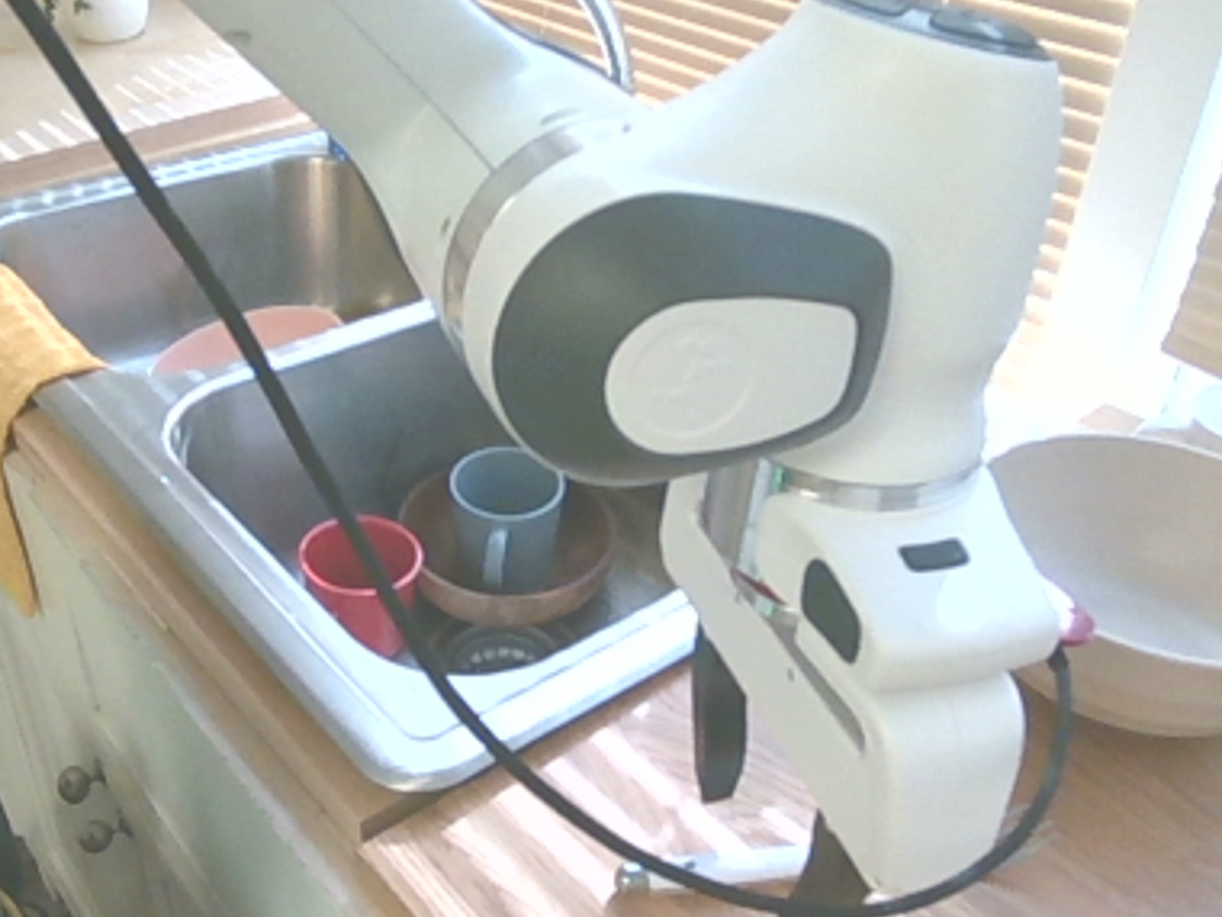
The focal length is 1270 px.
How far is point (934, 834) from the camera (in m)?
0.387
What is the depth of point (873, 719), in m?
0.379
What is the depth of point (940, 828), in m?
0.386
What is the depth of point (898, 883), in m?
0.395
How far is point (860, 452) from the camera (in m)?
0.379
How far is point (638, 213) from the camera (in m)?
0.313
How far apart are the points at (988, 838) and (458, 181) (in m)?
0.259
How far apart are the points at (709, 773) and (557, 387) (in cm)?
28.8
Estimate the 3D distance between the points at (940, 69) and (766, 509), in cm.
13.9
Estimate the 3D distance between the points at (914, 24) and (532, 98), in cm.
10.9
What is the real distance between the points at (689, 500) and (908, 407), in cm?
15.3
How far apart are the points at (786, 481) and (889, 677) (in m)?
0.068
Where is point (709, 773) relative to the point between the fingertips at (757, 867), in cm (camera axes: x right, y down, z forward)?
-1.6, -3.5, 2.1
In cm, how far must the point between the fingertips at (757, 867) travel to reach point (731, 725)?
6.0
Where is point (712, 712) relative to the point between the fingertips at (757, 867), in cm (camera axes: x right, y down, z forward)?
-1.9, -6.5, 0.1
